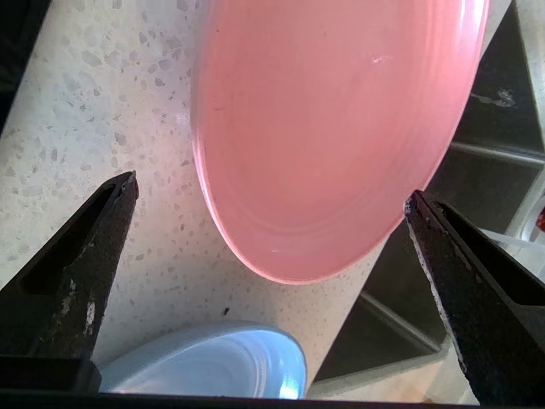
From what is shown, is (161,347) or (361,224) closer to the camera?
(161,347)

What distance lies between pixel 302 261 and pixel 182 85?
109mm

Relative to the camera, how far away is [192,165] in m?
0.16

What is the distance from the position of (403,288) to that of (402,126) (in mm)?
621

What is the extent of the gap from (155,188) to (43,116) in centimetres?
5.0

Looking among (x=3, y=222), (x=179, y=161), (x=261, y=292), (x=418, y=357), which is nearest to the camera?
(x=3, y=222)

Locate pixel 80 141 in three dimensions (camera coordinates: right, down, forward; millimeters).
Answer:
(-66, -22, 120)

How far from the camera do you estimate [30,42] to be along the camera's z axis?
99 millimetres

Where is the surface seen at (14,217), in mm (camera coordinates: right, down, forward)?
(-85, 4, 112)

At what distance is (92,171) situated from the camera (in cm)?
12.6

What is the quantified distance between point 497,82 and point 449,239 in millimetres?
497

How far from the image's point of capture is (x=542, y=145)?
2.123 feet

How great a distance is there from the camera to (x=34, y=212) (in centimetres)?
11.7

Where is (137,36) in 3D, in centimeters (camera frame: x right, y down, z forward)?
(-4.6, -5.7, 12.2)

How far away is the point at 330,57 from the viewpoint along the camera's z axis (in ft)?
0.62

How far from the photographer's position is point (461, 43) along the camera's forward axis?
0.743 ft

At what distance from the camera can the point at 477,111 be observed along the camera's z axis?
60.2 centimetres

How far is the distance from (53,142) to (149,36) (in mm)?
49

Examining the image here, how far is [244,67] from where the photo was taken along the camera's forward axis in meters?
0.15

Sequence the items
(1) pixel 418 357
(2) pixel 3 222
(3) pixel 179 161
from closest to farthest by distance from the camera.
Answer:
(2) pixel 3 222, (3) pixel 179 161, (1) pixel 418 357

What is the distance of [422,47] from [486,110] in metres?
0.44

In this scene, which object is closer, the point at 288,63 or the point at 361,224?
the point at 288,63

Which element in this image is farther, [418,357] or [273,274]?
[418,357]
